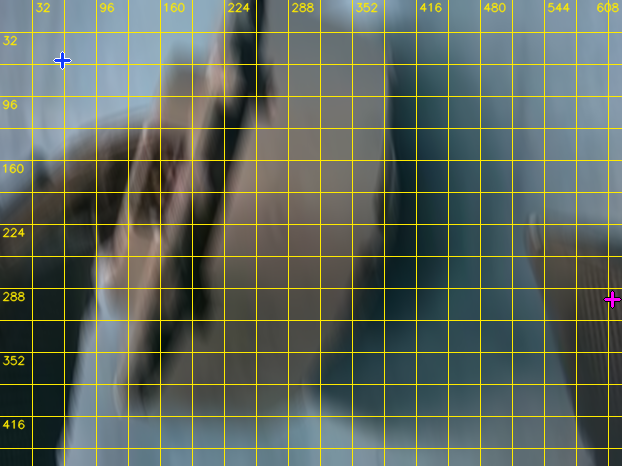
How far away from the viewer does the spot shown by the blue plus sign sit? 42.0 centimetres.
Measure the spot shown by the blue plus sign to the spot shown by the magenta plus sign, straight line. 41.5 centimetres.
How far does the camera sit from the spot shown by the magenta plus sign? 8.3 centimetres.
